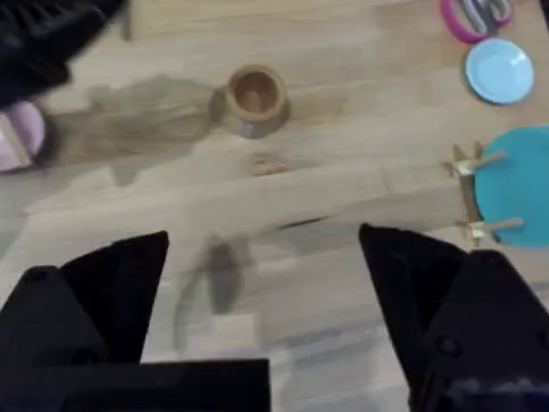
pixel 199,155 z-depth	44.4 cm
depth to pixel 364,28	48.7 cm
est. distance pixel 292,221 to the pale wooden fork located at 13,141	29.8 cm
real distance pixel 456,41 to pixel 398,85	9.3 cm
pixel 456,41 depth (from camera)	49.5 cm
